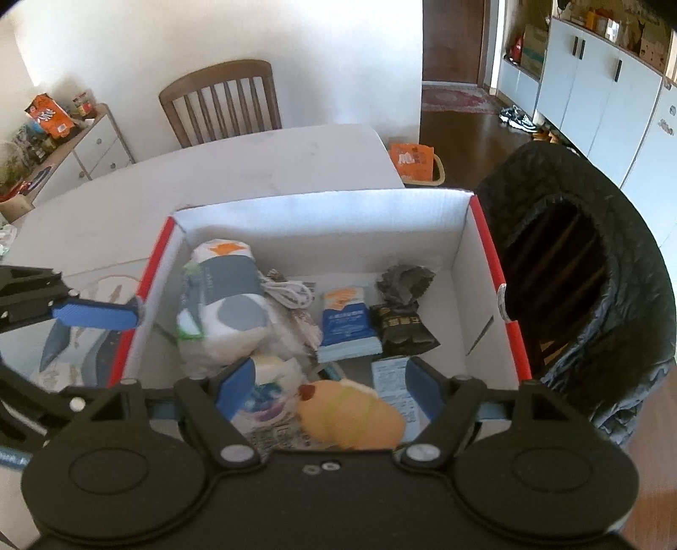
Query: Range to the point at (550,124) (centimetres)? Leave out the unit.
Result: 167.9
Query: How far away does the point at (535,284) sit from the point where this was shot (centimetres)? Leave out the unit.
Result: 56.8
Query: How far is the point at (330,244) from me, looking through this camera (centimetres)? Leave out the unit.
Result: 30.0
